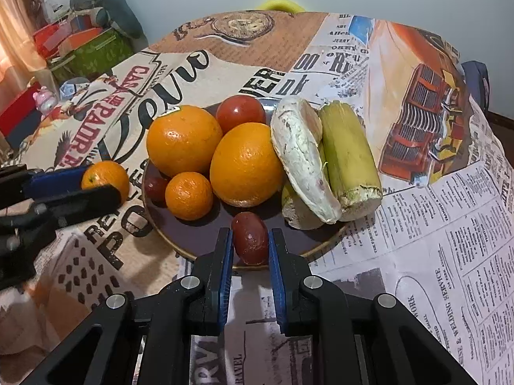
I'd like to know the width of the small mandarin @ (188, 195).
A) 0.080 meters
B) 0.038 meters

B

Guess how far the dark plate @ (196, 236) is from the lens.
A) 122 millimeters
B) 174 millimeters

B

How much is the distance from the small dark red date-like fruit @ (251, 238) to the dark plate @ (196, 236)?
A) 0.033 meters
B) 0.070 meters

B

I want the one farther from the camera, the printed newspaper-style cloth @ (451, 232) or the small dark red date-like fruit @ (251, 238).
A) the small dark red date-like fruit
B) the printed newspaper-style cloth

B

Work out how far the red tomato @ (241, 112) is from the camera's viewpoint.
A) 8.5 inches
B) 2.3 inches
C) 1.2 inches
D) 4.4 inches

A

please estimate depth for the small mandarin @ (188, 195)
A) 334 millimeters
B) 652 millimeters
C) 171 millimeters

C

